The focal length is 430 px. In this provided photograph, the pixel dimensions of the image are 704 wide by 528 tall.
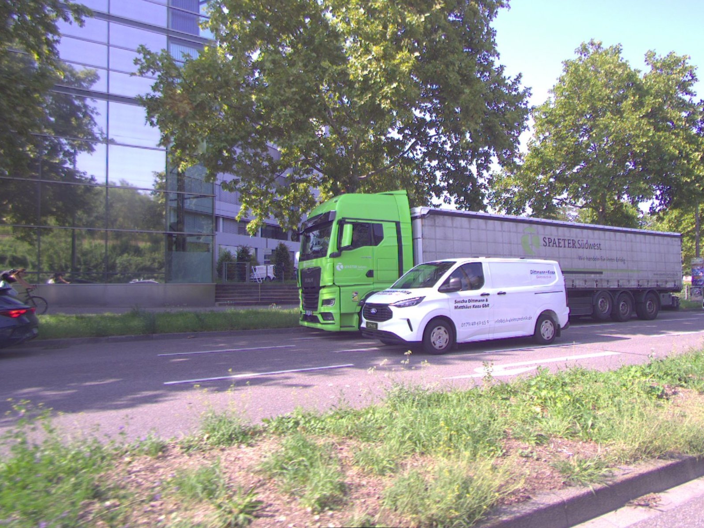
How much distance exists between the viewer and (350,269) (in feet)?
36.3

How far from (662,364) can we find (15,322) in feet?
35.9

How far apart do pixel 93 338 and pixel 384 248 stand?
25.0 feet

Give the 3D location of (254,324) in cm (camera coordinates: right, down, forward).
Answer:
(-289, 174, 1299)

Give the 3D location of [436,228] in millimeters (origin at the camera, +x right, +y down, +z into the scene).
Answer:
(2406, -976, 12285)

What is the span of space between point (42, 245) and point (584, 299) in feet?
74.0

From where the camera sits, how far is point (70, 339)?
35.3 ft

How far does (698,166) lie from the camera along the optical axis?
19.4 m

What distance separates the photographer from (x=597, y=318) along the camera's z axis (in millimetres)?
16224

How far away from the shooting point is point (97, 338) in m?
11.0

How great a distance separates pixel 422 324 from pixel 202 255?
672 inches

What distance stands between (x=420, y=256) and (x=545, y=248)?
5204mm

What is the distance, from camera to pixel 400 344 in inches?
378

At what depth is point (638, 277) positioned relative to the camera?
55.3ft

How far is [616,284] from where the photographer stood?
1618 cm

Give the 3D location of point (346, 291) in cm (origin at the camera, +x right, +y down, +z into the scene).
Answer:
(-12, 65, 1096)

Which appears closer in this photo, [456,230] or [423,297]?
[423,297]

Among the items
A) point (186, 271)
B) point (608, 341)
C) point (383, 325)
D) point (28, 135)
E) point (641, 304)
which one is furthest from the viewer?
point (186, 271)

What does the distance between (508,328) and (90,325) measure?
10257mm

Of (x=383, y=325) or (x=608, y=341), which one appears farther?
(x=608, y=341)

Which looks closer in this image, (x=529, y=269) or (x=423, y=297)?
(x=423, y=297)

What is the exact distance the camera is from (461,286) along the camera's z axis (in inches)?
347

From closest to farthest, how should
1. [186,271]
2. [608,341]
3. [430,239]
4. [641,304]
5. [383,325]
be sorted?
[383,325]
[608,341]
[430,239]
[641,304]
[186,271]
